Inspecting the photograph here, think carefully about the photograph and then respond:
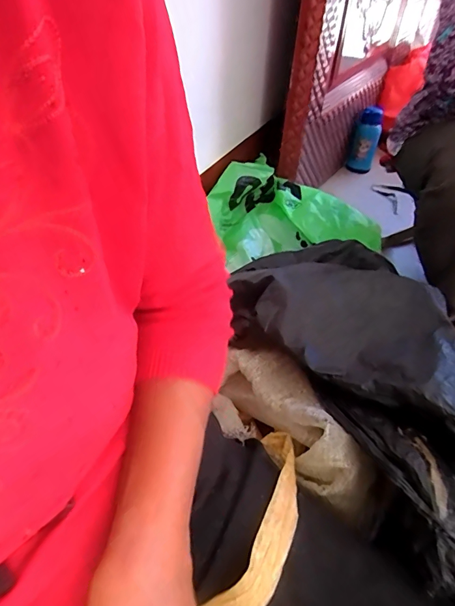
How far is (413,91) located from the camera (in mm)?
1337

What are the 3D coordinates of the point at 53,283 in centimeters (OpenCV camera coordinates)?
(-7.8, -0.9, 18.7)

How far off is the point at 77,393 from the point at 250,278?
1.152ft

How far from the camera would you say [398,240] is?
42.50 inches

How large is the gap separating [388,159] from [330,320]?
583 millimetres

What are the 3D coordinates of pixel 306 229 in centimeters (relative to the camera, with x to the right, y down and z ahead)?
(18.2, -17.1, 97.0)

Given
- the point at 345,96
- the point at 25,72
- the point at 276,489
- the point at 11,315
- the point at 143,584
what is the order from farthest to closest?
the point at 345,96 → the point at 276,489 → the point at 143,584 → the point at 11,315 → the point at 25,72

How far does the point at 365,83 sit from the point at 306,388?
125.8 centimetres

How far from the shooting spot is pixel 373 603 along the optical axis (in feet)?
1.027

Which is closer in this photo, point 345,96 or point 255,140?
point 255,140

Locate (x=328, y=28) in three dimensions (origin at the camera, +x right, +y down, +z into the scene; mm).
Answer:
(226, -610, 933)

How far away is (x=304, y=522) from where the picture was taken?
354 millimetres

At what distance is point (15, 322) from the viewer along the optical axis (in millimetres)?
175

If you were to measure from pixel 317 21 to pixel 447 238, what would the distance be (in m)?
0.575

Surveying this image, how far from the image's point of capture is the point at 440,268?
0.695 metres

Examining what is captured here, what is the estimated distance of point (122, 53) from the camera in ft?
0.533

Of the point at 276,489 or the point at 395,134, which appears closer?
the point at 276,489

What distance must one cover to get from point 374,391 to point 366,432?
0.041 metres

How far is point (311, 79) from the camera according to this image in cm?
96.7

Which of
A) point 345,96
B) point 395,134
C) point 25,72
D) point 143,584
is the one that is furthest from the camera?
point 345,96

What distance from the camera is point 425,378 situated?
38.8cm

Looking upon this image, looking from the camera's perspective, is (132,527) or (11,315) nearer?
(11,315)

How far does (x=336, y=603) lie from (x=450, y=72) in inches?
26.14
